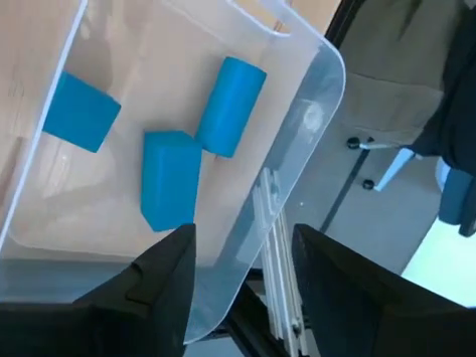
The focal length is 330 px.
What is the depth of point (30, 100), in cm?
18.9
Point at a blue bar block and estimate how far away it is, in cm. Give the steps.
Pixel: (241, 76)
Edges: (211, 152), (247, 63)
Apparent size = √((247 − 211)² + (152 − 63)²) = 96 px
Physical size ≈ 6.4 cm
Depth = focal length × physical size / apparent size = 330 × 6.4 / 96 = 22.0 cm
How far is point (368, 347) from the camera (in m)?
0.065
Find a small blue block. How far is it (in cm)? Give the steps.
Pixel: (84, 110)
Edges: (53, 100), (108, 128)
Apparent size = √((108 − 53)² + (128 − 100)²) = 62 px
Physical size ≈ 2.9 cm
Depth = focal length × physical size / apparent size = 330 × 2.9 / 62 = 15.4 cm
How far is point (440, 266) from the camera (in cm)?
224.5
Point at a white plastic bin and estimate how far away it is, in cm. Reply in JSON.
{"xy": [153, 44], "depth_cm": 21.0}
